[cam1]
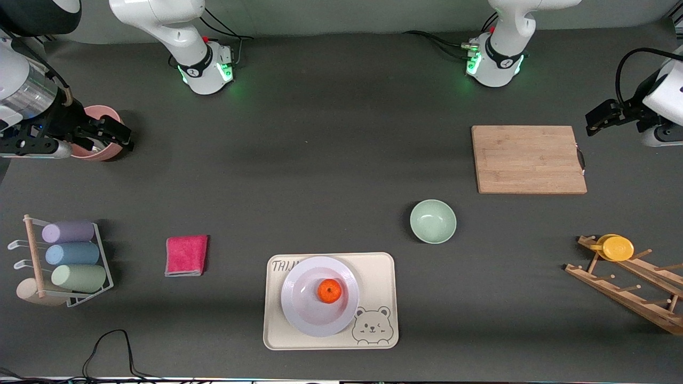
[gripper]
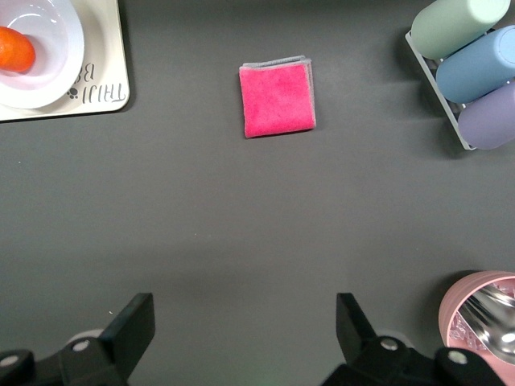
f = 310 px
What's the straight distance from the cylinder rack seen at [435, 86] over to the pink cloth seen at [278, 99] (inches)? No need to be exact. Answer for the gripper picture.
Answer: 10 inches.
